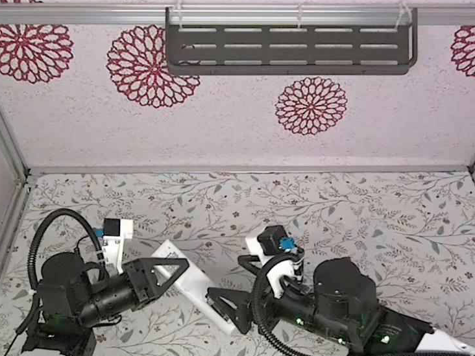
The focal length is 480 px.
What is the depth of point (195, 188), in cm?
120.1
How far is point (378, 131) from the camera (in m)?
1.20
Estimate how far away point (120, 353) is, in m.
0.93
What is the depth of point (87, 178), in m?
1.23
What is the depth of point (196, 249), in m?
1.08
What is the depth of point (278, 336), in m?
0.95
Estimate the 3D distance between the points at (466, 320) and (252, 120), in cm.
64.4
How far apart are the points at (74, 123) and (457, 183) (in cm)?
95.8
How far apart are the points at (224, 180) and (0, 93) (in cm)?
55.6
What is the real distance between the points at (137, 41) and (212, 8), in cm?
18.1
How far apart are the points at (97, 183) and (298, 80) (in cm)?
55.3
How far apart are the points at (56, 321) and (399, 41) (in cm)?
80.6
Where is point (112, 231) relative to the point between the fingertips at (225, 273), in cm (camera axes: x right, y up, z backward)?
-17.5, 6.2, -3.0
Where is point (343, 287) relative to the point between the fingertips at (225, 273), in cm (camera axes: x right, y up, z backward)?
13.6, 0.5, 16.9
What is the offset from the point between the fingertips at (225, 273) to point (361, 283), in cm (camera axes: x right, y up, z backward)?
15.6, 1.0, 16.8
